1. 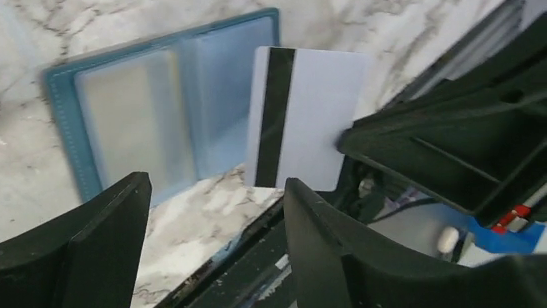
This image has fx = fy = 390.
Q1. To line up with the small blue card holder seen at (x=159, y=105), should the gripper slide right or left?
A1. Left

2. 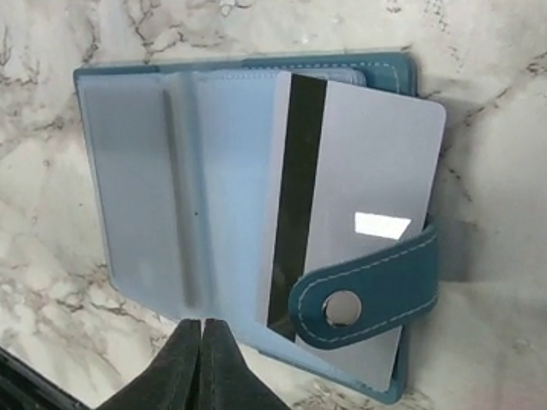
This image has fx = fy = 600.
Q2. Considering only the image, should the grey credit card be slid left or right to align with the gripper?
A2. Left

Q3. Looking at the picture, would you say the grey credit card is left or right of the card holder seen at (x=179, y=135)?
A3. Right

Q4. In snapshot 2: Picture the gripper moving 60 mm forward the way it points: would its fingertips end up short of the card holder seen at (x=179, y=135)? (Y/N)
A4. Y

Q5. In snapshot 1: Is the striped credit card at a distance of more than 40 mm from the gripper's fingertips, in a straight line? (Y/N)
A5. Y

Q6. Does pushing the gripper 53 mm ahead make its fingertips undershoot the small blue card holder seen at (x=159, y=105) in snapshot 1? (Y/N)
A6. Y

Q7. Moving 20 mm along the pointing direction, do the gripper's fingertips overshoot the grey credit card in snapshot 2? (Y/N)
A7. N

